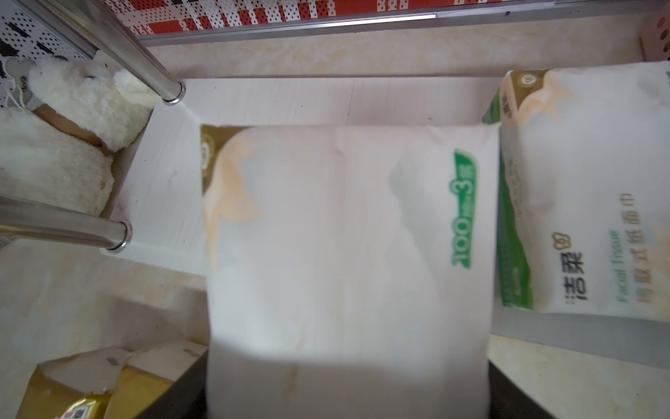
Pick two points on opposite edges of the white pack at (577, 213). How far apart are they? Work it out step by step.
Real span ~ 13.0 cm
Edge pixels: (577, 68), (577, 313)
Span in the image = 313 - 68 = 245 px
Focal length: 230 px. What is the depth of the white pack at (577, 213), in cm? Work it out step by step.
Distance from the camera = focal length * real span / span in the image = 230 * 13.0 / 245 = 12.2 cm
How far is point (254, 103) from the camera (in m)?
0.254
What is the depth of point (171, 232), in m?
0.225
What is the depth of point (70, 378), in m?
0.202
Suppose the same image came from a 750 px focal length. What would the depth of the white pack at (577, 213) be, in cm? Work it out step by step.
Distance from the camera = focal length * real span / span in the image = 750 * 13.0 / 245 = 39.8 cm
